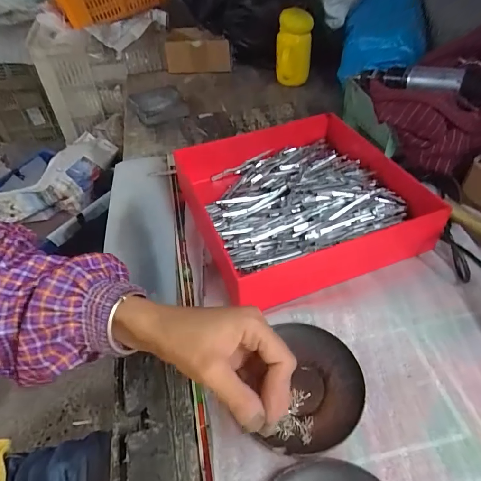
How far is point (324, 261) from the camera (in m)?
0.465
